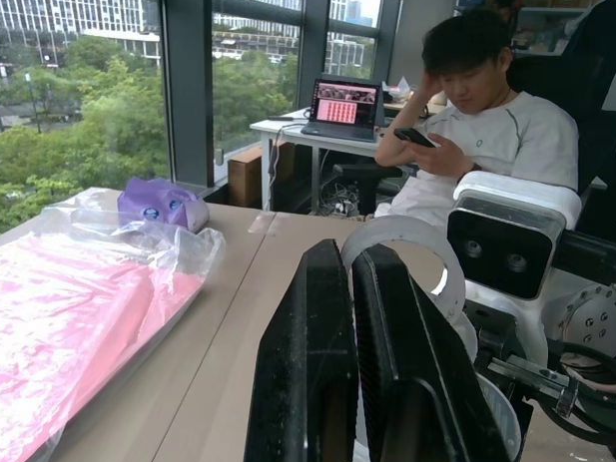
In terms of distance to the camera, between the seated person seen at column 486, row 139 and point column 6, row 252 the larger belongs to the seated person seen at column 486, row 139.
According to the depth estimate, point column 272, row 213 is 751 mm from the camera.
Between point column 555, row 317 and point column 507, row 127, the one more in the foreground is point column 555, row 317.
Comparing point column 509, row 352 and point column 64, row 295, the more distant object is point column 64, row 295.
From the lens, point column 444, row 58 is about 964 mm away.
